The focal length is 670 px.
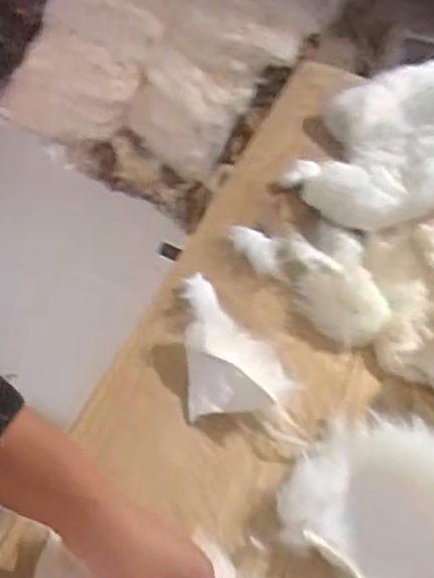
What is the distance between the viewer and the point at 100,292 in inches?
89.96

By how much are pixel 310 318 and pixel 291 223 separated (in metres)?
0.147

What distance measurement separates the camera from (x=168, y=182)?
2.314m

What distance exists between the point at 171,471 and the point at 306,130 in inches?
23.45

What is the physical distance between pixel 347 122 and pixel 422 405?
45.3 cm

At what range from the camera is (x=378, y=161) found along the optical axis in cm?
83.1

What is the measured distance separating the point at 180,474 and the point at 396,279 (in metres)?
0.318

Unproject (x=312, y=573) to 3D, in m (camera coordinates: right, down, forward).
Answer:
(0.070, 0.210, 0.484)

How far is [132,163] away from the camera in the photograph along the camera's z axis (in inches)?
91.42

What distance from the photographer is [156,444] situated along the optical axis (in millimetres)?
531

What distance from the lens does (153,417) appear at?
55.4 centimetres

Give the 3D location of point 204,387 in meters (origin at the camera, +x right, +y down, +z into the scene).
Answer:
(-0.012, 0.084, 0.559)

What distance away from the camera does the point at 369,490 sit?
505 millimetres

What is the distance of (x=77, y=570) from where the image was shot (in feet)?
1.360

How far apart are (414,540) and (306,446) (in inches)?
4.27

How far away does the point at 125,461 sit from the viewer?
0.503m

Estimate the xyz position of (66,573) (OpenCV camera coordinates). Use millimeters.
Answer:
(-99, 188, 413)
